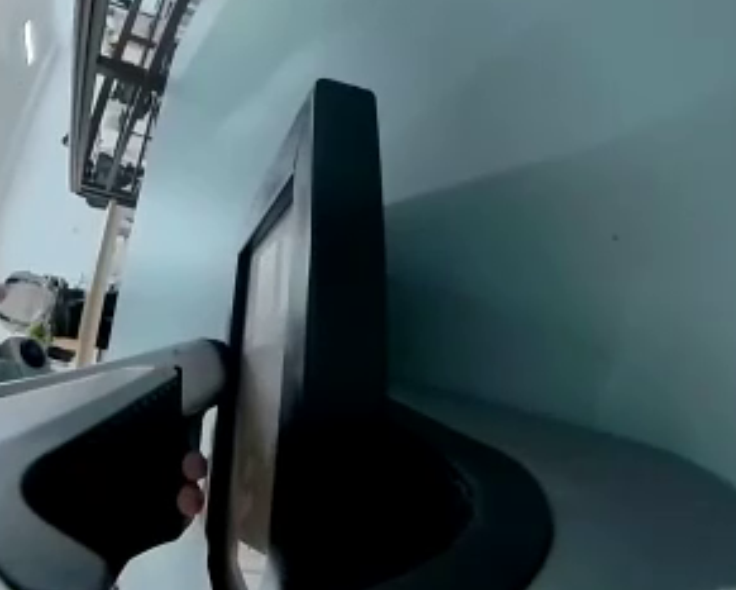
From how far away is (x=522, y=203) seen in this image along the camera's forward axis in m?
0.084

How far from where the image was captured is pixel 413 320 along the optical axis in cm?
10.6

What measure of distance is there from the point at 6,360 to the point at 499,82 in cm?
23.4

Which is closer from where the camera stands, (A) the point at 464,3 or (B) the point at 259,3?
(A) the point at 464,3

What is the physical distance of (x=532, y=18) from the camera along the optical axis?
80 millimetres

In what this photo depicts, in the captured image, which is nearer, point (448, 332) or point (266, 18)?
point (448, 332)

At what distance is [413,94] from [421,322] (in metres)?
0.068

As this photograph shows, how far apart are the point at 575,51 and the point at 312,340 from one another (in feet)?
0.270

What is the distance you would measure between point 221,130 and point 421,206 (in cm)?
21.9

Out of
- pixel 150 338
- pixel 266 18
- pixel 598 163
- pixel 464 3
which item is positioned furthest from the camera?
pixel 150 338

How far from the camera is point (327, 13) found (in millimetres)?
153

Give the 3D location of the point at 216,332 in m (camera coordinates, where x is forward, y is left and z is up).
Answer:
(0.207, 0.083, -0.024)

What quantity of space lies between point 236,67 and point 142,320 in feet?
0.912

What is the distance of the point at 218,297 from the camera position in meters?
0.212

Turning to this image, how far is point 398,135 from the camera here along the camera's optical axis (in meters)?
0.115

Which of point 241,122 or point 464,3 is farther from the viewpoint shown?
point 241,122

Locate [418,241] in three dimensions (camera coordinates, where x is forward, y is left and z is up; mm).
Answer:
(106, -14, 14)

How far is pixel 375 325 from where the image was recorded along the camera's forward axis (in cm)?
7.6

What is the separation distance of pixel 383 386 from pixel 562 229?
46mm

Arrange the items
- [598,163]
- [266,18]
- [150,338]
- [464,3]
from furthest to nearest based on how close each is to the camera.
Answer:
[150,338], [266,18], [464,3], [598,163]

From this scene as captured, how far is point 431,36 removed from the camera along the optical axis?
0.105 m

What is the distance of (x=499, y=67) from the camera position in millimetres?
88

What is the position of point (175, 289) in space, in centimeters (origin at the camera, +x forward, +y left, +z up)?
(28.5, 15.2, -0.2)
